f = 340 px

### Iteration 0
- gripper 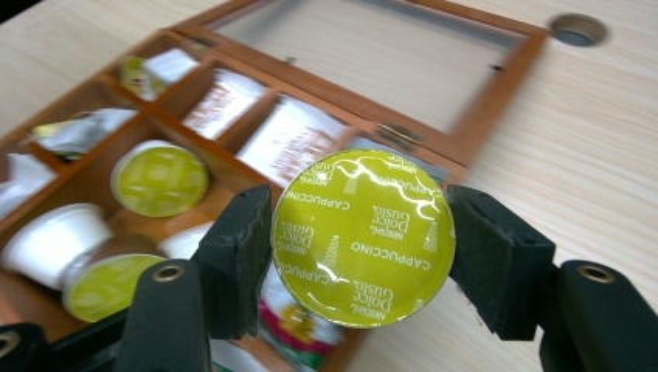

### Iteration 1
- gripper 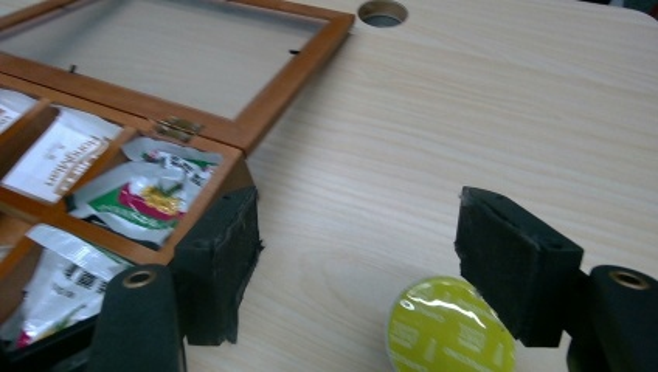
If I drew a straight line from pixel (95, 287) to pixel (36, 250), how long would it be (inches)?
1.3 inches.

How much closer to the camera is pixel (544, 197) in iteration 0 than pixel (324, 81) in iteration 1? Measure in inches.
2.3 inches.

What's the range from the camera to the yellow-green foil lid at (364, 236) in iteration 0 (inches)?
3.2 inches.

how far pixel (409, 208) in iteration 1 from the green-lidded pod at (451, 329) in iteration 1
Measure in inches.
3.4 inches.

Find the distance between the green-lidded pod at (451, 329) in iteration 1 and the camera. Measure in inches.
5.5 inches.

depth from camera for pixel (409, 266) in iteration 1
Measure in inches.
7.7 inches.

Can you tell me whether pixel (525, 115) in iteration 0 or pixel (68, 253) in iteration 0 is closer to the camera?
Pixel (68, 253) in iteration 0.

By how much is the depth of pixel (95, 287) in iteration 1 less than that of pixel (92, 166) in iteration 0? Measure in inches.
2.5 inches.

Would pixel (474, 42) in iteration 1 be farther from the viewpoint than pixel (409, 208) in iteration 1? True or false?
True.

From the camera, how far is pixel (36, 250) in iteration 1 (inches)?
5.8 inches.

